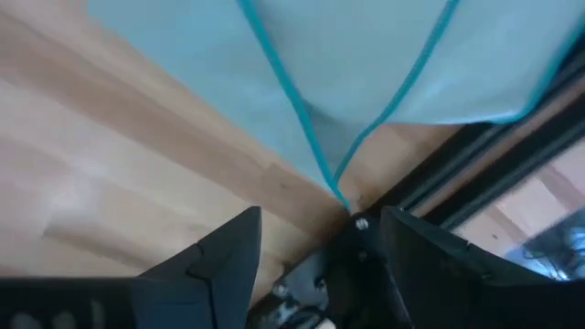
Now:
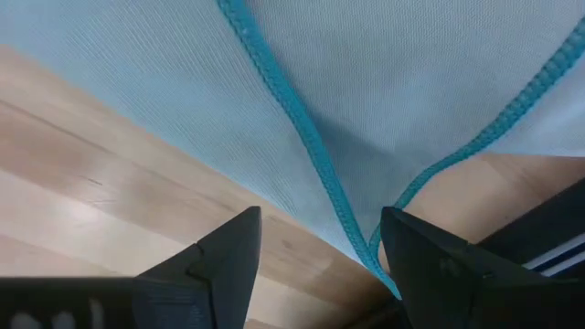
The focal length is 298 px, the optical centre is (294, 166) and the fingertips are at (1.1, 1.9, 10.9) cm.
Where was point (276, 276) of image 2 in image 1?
[274, 210]
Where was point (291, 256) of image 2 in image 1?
[285, 195]
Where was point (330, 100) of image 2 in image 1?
[312, 93]
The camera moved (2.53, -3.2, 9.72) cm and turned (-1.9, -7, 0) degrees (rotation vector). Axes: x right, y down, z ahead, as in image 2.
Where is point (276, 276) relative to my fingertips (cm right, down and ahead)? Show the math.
Same point in image 1: (274, 210)
Lens distortion: small
With the camera's turn undone = (274, 210) rotated by (1.9, 7, 0) degrees = (310, 200)
Disparity in y = 200 - 276 = -76 px
Pixels from centre = 200 - 166 = 34 px
Depth = (focal length * move down - pixels from centre * move ahead) / disparity = (298 * (-3.2) - 34 * 9.72) / (-76) = (-953.6 - 330.48) / (-76) = -1284.08 / (-76) = 16.9 cm
Right of the camera = (x - centre x) * depth / focal length = (276 - 294) * 16.9 / 298 = -1.0 cm
Down from the camera = (y - centre y) * depth / focal length = (276 - 166) * 16.9 / 298 = 6.2 cm
Offset = (right, down, depth) - fingertips = (-1.0, 6.2, 16.9) - (1.1, 1.9, 10.9) = (-2.1, 4.3, 6.0) cm
Between the fingers? no
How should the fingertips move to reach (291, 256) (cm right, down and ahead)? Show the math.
Same point in image 1: (285, 195)
Lens distortion: small
With the camera's turn undone = (285, 195) rotated by (1.9, 7, 0) degrees = (321, 185)
Disparity in y = 185 - 256 = -71 px
Pixels from centre = 185 - 166 = 19 px
Depth = (focal length * move down - pixels from centre * move ahead) / disparity = (298 * (-3.2) - 19 * 9.72) / (-71) = (-953.6 - 184.68) / (-71) = -1138.28 / (-71) = 16.0 cm
Right of the camera = (x - centre x) * depth / focal length = (291 - 294) * 16.0 / 298 = -0.2 cm
Down from the camera = (y - centre y) * depth / focal length = (256 - 166) * 16.0 / 298 = 4.8 cm
Offset = (right, down, depth) - fingertips = (-0.2, 4.8, 16.0) - (1.1, 1.9, 10.9) = (-1.3, 2.9, 5.1) cm
Between the fingers? no
